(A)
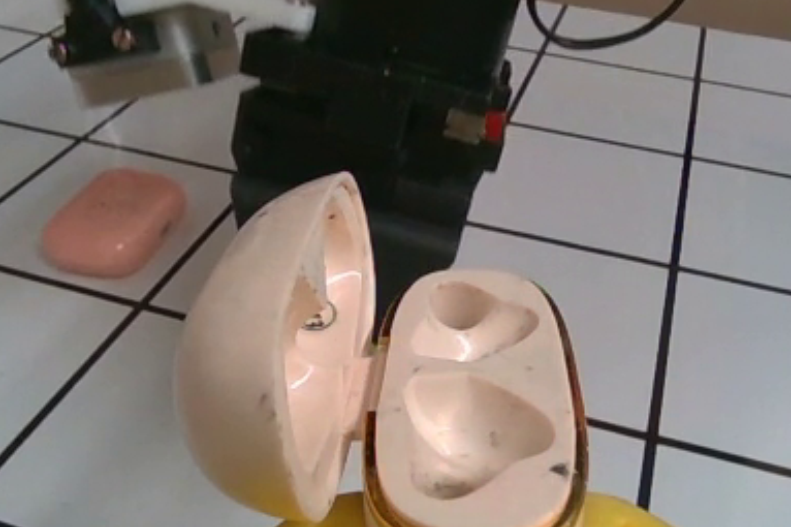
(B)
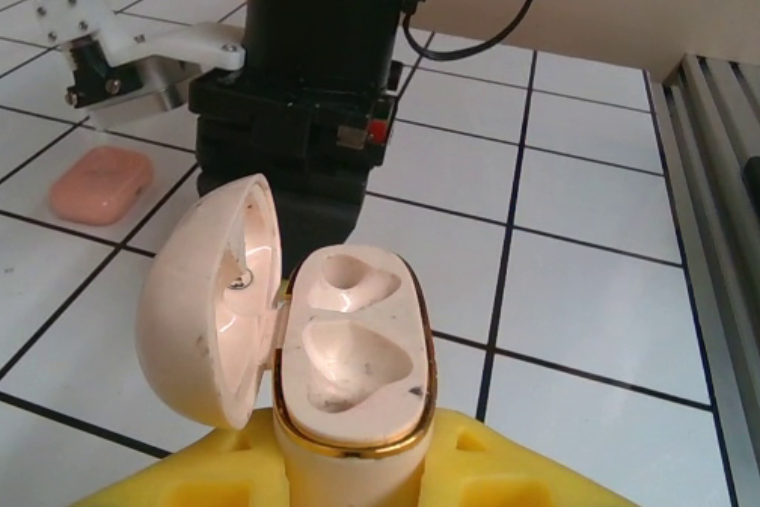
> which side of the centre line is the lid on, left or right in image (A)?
left
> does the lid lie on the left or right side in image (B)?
left
